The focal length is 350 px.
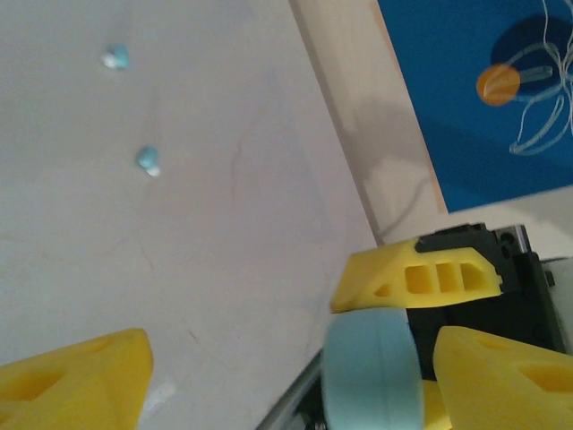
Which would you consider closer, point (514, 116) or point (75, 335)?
point (75, 335)

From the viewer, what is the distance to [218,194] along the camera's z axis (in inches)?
15.38

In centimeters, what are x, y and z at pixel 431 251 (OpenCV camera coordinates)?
(5.4, 1.4, 13.0)

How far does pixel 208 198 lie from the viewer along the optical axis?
37.8 centimetres

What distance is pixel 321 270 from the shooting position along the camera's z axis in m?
0.51

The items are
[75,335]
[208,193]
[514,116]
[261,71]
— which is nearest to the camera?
[75,335]

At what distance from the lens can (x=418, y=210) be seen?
2.249 ft

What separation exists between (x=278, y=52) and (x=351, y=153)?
10.15 inches

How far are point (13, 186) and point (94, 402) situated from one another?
24.2 cm

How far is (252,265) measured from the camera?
406 mm

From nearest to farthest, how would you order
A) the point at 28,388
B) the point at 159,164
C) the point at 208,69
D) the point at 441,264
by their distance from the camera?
the point at 28,388
the point at 441,264
the point at 159,164
the point at 208,69

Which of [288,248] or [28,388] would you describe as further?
[288,248]

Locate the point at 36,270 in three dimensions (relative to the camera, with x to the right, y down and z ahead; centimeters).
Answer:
(-17.5, 3.9, 24.3)

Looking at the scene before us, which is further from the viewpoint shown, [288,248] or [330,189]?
[330,189]

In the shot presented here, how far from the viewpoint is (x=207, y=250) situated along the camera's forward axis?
0.36m

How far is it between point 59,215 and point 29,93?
0.317ft

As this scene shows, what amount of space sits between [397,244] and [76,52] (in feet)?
1.05

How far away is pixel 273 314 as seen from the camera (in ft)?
1.35

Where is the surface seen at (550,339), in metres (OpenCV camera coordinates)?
(0.104, 0.049, 0.137)

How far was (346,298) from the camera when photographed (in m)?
0.13

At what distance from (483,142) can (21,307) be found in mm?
655

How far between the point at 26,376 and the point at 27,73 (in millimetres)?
289

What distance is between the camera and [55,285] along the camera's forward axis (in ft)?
0.82
